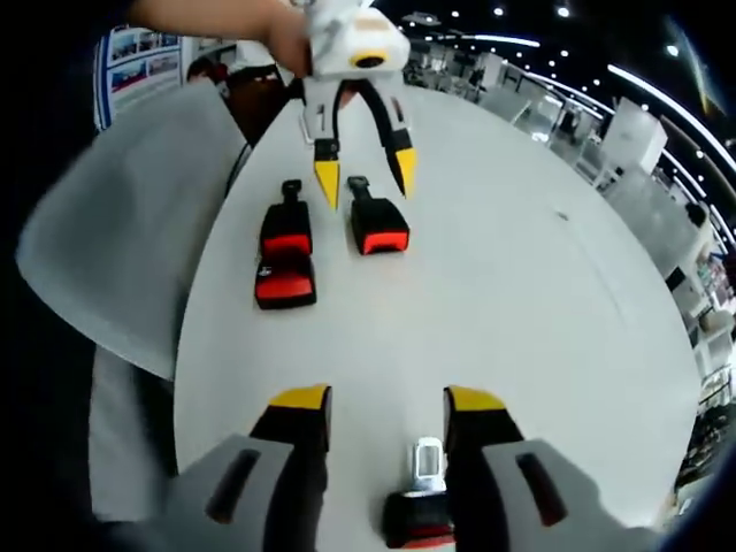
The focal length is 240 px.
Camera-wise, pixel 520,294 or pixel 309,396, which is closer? Pixel 309,396
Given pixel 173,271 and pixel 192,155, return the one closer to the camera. Pixel 173,271
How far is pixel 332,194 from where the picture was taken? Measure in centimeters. 21 cm
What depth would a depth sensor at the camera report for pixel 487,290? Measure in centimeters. 24 cm
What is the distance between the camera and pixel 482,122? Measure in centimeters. 82 cm
